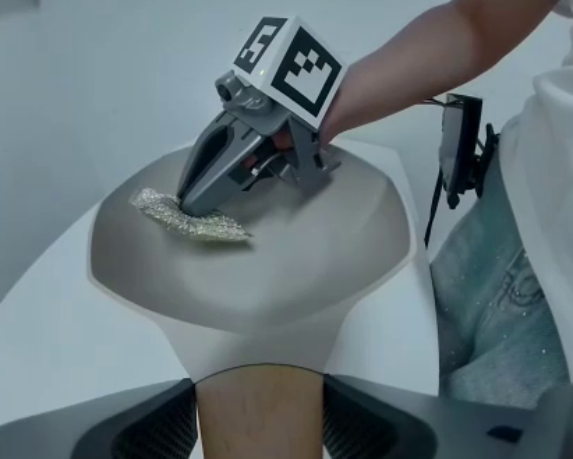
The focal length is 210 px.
From the camera's viewpoint, is pixel column 67, row 281 closer in than the green glittery scrubber at column 188, row 222? (Y/N) Answer: N.
Give me the depth of pixel column 400, row 322. Answer: Approximately 19.6 cm.
Is it more than 40 cm from the camera to pixel column 120, row 310? (Y/N) Answer: N.
What is the distance between the camera and pixel column 406, row 133? Answer: Approximately 58.3 cm.
Pixel column 421, row 205 — depth? Answer: Approximately 70.7 cm.
